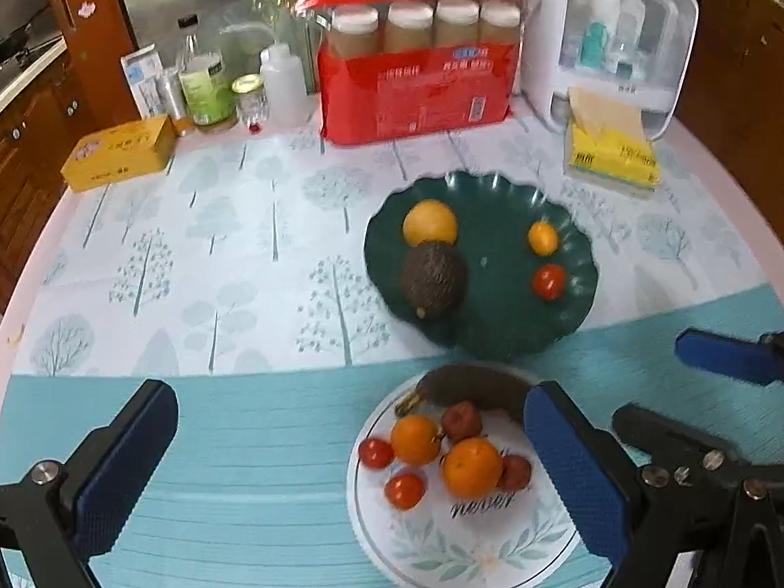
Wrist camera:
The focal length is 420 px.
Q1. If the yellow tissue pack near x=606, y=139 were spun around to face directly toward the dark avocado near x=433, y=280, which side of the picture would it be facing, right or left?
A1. Left.

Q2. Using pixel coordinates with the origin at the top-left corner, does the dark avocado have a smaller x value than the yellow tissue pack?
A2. Yes.

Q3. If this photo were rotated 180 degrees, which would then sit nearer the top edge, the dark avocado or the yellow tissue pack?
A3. The dark avocado.

